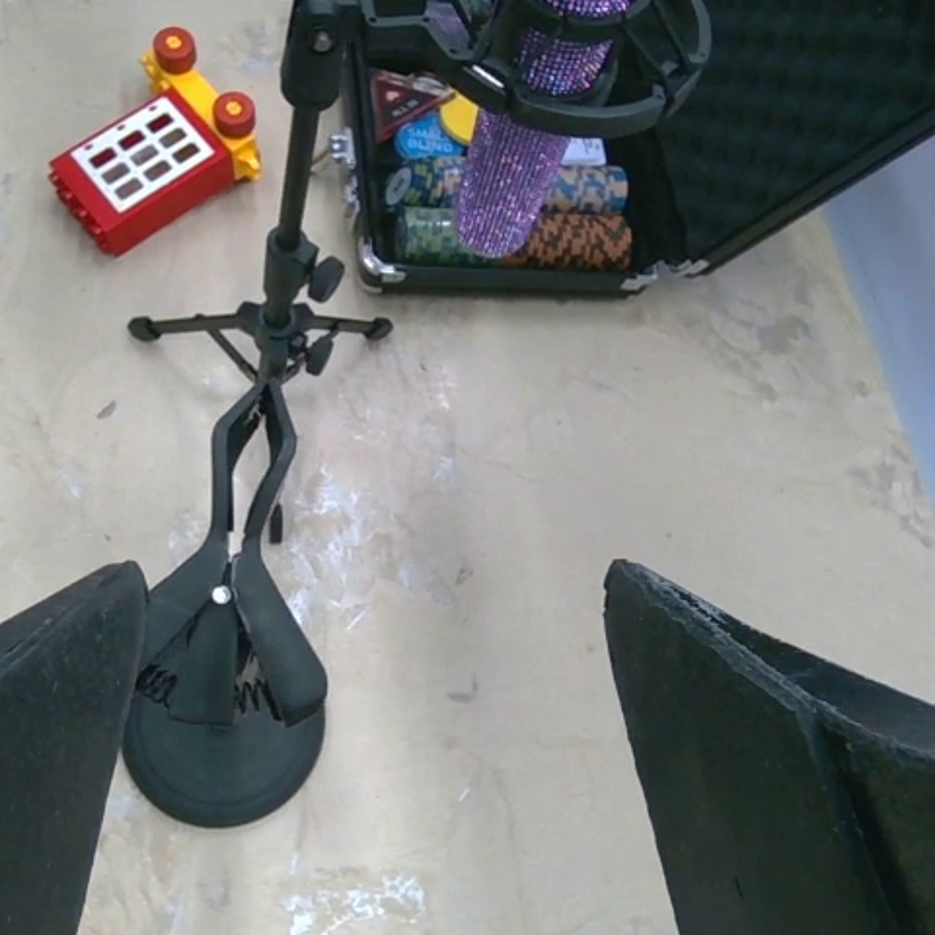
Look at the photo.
Prompt: Which way should I jog the tool to line it up with the tripod stand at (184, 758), left or right?
Response: left

Prompt: how much do we shift the wrist sideways to center the fingers on the glittery purple microphone at (517, 154)
I need it in inches. Number only. Use signs: + is left.
Response: -2.2

Prompt: From the tips of the fingers, how far forward along the approach axis is the tripod stand, in inches? Number only.
Response: 4.4

